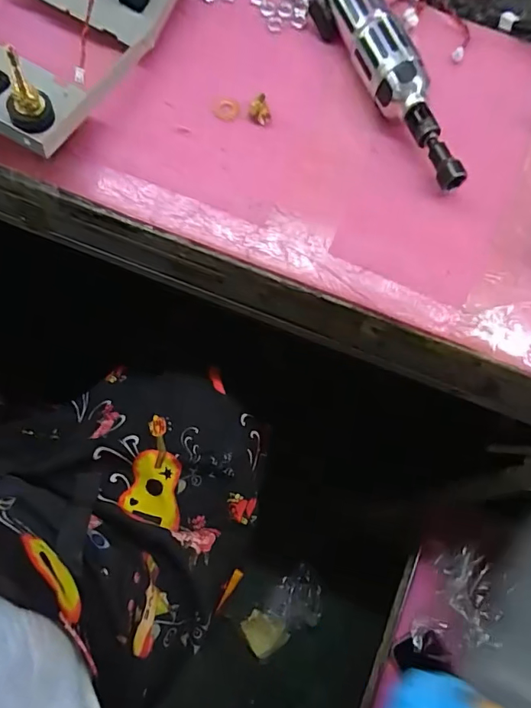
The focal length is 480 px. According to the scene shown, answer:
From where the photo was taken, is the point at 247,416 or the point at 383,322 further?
the point at 247,416

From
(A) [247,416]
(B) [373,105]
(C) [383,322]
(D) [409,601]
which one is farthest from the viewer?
(D) [409,601]

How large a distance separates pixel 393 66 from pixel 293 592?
2.837 ft

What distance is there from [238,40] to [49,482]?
421 mm

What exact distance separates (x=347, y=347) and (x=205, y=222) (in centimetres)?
16.0

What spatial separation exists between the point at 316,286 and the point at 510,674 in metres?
0.283

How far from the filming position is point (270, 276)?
393 mm

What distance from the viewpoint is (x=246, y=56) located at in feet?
1.505

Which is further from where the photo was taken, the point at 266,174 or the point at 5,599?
the point at 266,174

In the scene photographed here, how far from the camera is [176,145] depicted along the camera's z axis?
422mm

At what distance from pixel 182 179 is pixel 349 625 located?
0.887 m

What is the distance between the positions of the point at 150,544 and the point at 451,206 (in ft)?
1.284

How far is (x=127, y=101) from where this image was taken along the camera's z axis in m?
0.434

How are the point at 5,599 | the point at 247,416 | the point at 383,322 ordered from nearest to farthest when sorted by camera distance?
the point at 5,599, the point at 383,322, the point at 247,416

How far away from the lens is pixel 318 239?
40.1cm

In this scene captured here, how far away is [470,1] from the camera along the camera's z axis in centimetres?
50.2

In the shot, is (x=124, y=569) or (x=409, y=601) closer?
(x=124, y=569)

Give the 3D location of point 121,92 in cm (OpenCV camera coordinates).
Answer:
(-11.8, -20.3, 43.6)

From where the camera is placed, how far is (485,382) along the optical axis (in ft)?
1.338

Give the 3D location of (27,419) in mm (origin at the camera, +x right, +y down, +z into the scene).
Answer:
(-268, 78, 525)

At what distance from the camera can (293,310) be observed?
0.428m

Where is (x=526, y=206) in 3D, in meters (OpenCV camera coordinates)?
(0.205, -0.109, 0.416)

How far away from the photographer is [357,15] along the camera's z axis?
0.436 metres
